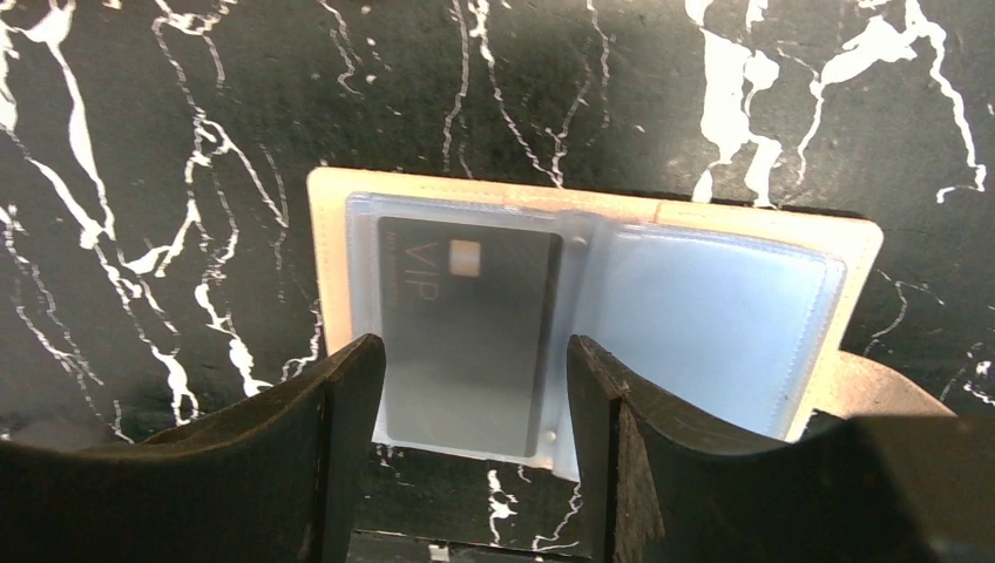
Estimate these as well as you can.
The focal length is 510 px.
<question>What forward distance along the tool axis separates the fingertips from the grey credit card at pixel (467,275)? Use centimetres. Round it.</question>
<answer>2 cm</answer>
